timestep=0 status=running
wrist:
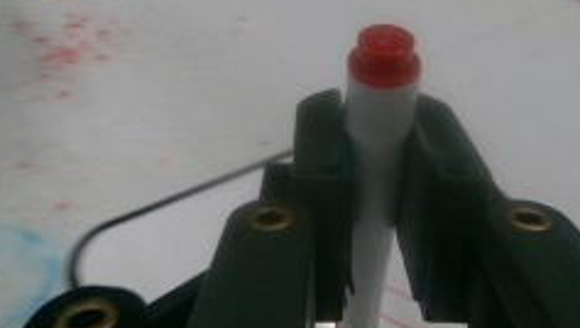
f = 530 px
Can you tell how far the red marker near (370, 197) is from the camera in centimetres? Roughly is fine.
In camera coordinates, the red marker near (370, 197) has a depth of 9 centimeters.
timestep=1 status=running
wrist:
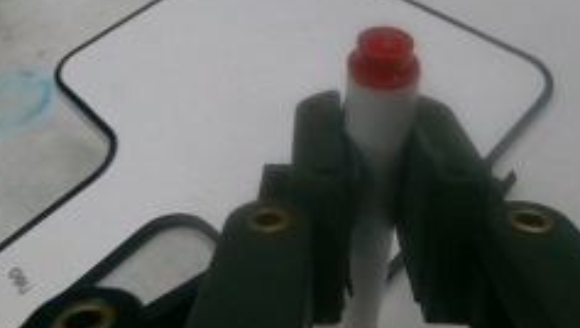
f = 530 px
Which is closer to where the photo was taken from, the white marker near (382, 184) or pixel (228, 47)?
For the white marker near (382, 184) versus pixel (228, 47), closer to the camera is the white marker near (382, 184).
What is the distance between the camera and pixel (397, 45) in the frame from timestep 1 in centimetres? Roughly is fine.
The distance between the lens and pixel (397, 45) in the frame from timestep 1 is 8 centimeters.
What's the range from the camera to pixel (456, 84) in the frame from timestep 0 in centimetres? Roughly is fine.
Relative to the camera, pixel (456, 84) in the frame from timestep 0 sits at a depth of 28 centimeters.
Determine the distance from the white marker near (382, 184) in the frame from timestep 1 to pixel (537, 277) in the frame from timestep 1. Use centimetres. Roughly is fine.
The Euclidean distance from the white marker near (382, 184) in the frame from timestep 1 to pixel (537, 277) in the frame from timestep 1 measures 4 centimeters.
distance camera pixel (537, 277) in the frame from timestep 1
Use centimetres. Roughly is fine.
In camera coordinates, pixel (537, 277) in the frame from timestep 1 has a depth of 6 centimeters.
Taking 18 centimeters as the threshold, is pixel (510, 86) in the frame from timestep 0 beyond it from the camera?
Yes
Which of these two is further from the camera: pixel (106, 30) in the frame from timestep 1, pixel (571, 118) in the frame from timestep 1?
Between pixel (106, 30) in the frame from timestep 1 and pixel (571, 118) in the frame from timestep 1, the more distant from the lens is pixel (106, 30) in the frame from timestep 1.
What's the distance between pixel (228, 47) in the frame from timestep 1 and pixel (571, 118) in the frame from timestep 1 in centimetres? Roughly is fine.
The straight-line distance between pixel (228, 47) in the frame from timestep 1 and pixel (571, 118) in the frame from timestep 1 is 17 centimeters.
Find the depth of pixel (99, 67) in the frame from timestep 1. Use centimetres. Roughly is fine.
The distance from the camera to pixel (99, 67) in the frame from timestep 1 is 28 centimeters.
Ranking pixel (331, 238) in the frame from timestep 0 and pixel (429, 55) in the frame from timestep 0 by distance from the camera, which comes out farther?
Of pixel (331, 238) in the frame from timestep 0 and pixel (429, 55) in the frame from timestep 0, the one with the larger depth is pixel (429, 55) in the frame from timestep 0.
